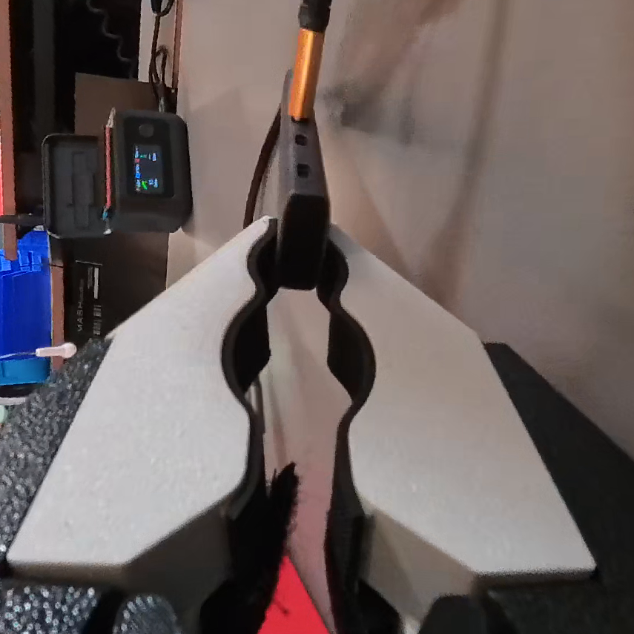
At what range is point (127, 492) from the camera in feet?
0.236

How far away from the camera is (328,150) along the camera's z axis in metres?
0.217

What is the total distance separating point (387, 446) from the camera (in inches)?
3.11

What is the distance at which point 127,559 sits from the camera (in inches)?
2.55

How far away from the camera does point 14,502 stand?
0.070m

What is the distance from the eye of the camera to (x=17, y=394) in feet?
7.720

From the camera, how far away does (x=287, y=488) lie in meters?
0.260

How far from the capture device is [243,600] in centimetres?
22.6

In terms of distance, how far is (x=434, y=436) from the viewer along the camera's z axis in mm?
81
